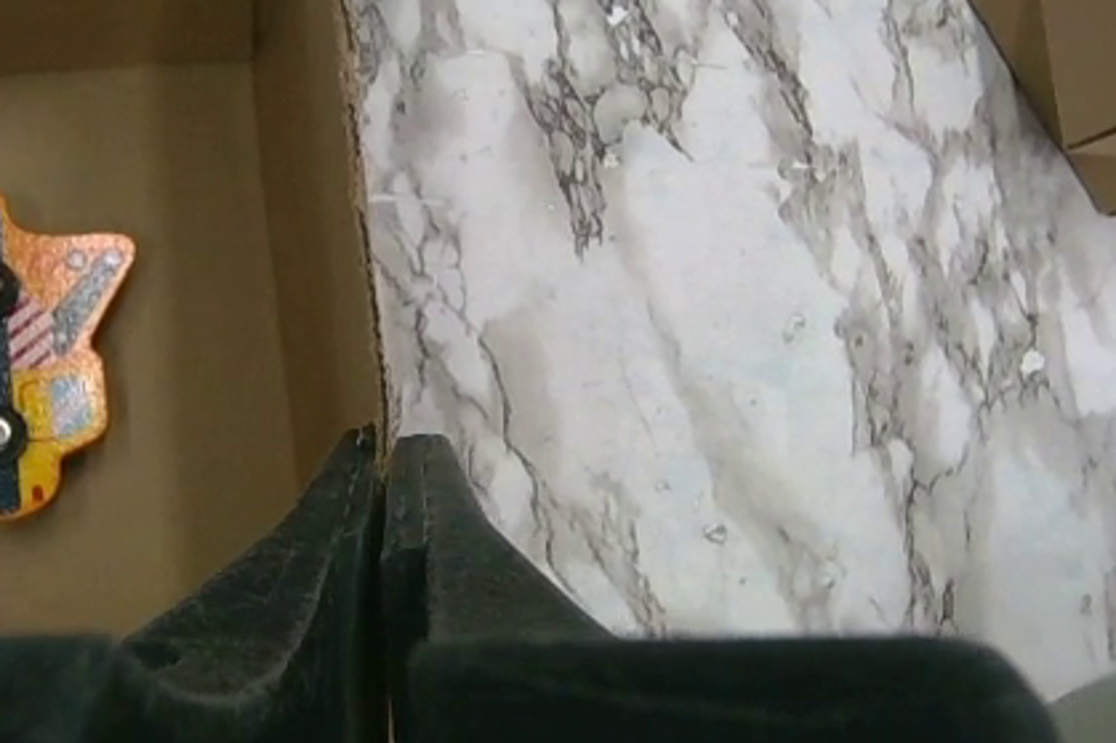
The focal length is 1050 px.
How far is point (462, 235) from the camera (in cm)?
34.5
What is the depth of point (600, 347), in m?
0.350
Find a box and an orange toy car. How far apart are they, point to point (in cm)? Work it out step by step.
Box: at (158, 105), depth ≈ 31.7 cm
Orange toy car: at (35, 291), depth ≈ 28.7 cm
Difference in the image plane ≈ 6.3 cm
Depth difference = 31.7 − 28.7 = 3.0 cm
Total distance = √(difference in the image plane² + depth difference²) = √(6.3² + 3.0²) = 7.0 cm
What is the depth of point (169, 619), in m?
0.083
